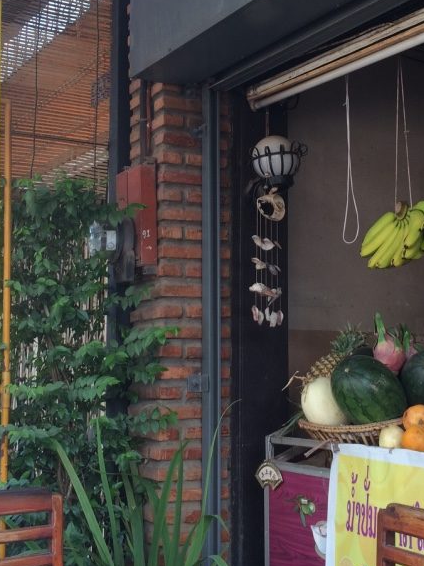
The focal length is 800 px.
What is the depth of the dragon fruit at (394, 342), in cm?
326.0
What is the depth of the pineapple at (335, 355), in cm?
342.6
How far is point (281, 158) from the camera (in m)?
3.59
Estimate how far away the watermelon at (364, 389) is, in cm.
300.2
